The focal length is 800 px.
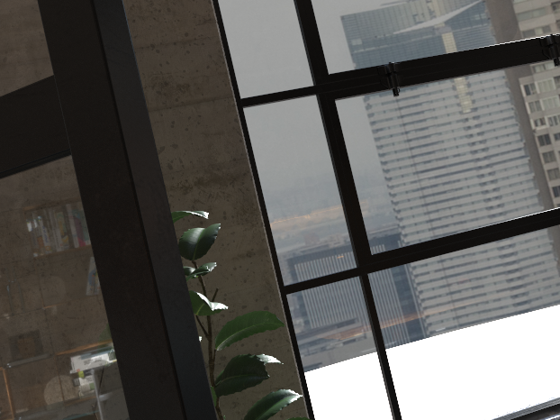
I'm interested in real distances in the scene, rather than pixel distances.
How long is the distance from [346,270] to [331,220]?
173 millimetres

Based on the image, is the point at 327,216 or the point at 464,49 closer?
the point at 327,216

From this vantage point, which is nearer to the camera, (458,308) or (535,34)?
(458,308)

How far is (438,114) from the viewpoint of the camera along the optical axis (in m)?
2.81

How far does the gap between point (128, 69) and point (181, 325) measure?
0.17 m

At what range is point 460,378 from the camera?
2733mm

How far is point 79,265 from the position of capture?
0.53 meters

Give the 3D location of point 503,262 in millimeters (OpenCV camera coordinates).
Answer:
(787, 185, 2822)

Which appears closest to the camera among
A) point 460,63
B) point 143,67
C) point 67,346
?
point 67,346

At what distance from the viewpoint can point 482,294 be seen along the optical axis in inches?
110

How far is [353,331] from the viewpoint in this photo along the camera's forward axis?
2.64 metres

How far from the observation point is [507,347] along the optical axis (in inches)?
110

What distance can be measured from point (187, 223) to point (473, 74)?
46.5 inches

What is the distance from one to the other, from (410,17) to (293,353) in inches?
48.9

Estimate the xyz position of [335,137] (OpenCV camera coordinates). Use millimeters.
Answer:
(186, -243, 2680)

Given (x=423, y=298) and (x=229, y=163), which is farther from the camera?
(x=423, y=298)

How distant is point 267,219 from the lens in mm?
2570

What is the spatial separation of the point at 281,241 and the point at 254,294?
8.4 inches

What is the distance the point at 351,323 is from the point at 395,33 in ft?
3.33

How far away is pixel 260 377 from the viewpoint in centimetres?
166

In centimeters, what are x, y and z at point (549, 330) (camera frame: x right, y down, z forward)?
(95, 43, 285)

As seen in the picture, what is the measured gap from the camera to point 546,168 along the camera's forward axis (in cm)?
291

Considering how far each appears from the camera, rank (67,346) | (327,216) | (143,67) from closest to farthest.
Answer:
1. (67,346)
2. (143,67)
3. (327,216)
